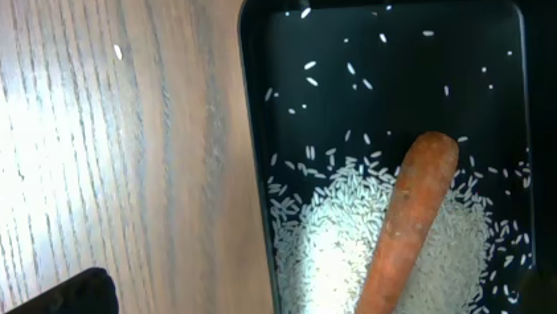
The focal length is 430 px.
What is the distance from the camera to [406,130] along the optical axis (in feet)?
0.790

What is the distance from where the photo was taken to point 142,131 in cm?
22.2

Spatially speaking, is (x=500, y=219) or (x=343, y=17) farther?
(x=500, y=219)

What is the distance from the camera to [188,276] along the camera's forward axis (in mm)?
236

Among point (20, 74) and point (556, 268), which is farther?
point (556, 268)

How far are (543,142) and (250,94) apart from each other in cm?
18.0

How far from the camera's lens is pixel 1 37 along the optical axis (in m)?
0.206

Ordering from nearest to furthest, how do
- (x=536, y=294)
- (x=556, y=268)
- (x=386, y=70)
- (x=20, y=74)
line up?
(x=536, y=294) → (x=20, y=74) → (x=386, y=70) → (x=556, y=268)

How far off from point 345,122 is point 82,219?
0.471 feet

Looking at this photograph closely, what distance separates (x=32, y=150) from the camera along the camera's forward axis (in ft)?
0.705

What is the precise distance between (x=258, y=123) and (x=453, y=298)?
0.163 metres

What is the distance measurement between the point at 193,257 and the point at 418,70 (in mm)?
161

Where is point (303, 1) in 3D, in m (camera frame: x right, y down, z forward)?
(0.013, -0.079, 0.214)

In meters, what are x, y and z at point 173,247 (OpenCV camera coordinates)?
(-0.054, 0.047, 0.232)

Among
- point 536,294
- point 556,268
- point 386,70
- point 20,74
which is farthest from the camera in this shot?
point 556,268

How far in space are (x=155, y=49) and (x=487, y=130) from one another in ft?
0.638

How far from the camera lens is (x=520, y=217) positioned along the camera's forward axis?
0.263 meters

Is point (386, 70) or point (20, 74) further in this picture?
point (386, 70)

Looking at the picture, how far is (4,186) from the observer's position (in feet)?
0.705

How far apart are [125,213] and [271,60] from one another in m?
0.108

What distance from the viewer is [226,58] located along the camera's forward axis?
0.225 m

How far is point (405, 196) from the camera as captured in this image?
0.223 metres

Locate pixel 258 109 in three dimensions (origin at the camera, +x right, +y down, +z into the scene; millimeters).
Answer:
(-10, -25, 223)
